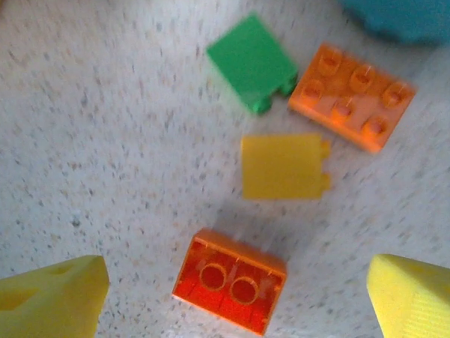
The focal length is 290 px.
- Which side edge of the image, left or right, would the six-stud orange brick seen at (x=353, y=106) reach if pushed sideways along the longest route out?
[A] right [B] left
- [B]
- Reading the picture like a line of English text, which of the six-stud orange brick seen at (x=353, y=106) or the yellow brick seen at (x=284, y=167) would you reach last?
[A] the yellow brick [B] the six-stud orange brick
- [B]
